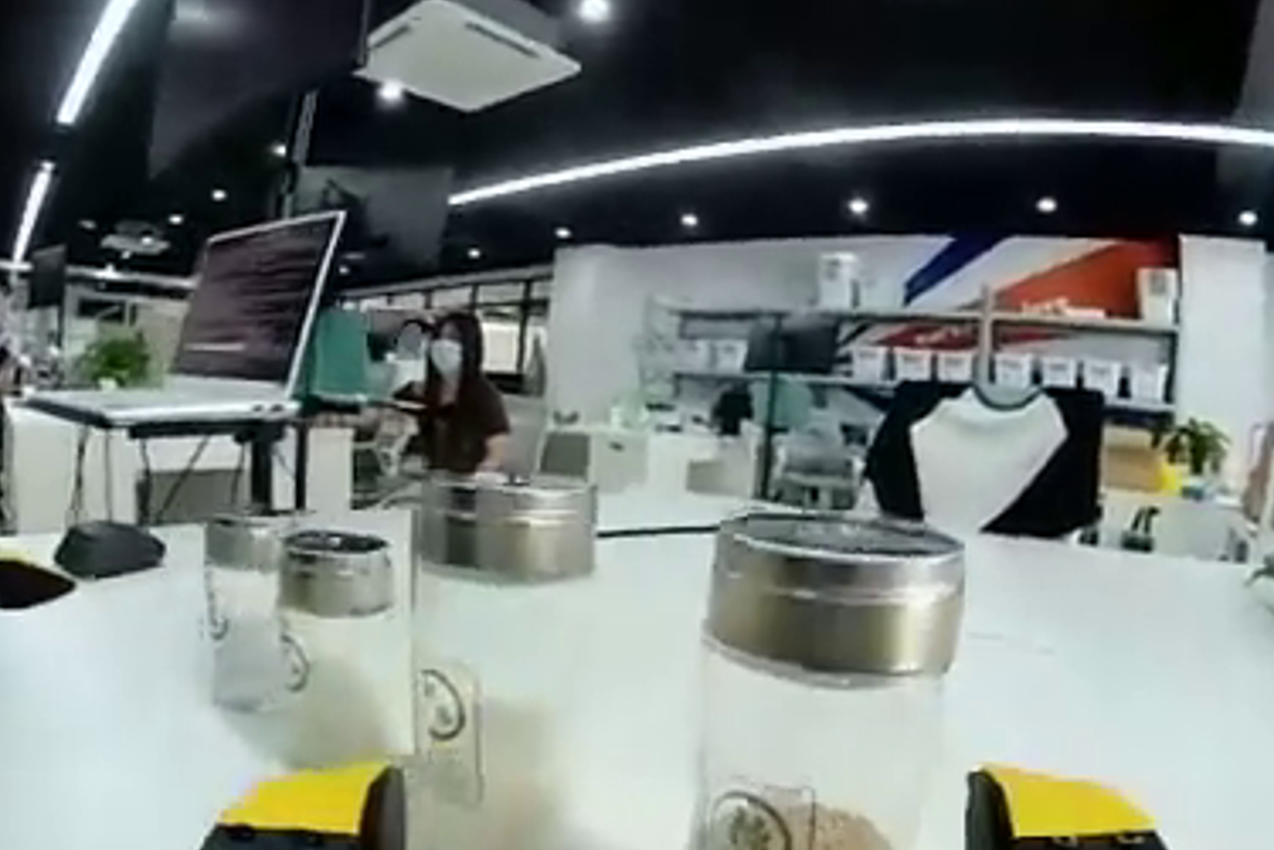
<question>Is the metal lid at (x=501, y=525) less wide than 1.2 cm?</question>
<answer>no</answer>
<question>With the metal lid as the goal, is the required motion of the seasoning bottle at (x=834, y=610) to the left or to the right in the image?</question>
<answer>left</answer>
